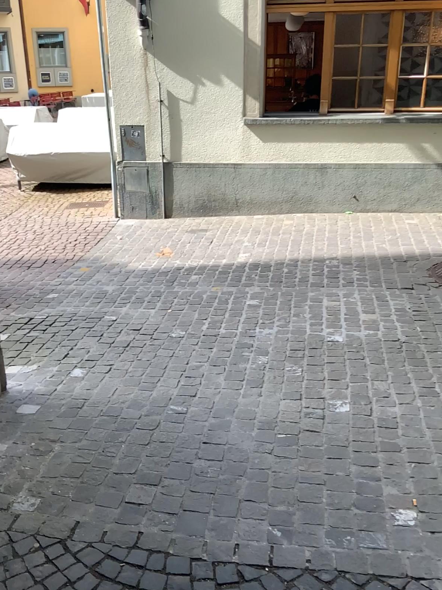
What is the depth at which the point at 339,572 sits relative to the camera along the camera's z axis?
197 cm

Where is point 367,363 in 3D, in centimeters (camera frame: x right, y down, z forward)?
(85, 40, 346)

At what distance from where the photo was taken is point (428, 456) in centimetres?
256

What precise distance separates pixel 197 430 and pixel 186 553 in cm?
81

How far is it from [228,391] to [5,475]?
1226 millimetres

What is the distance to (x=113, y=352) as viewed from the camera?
144 inches

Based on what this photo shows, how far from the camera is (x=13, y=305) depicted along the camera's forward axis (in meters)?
4.65

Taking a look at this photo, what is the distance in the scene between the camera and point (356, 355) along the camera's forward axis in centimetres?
358

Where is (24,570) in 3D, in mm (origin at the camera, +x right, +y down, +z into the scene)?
(-653, 916, 1946)

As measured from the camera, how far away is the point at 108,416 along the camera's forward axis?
292cm

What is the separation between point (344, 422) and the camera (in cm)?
286

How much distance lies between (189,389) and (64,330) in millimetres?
1266

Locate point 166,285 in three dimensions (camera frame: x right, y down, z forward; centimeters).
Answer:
(-45, -7, 490)

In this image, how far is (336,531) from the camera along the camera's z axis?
7.08 feet

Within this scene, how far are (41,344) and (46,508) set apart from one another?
1.75 meters

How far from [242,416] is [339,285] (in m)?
2.15

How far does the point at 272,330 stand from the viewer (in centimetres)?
398

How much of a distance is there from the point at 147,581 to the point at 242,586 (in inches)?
12.2
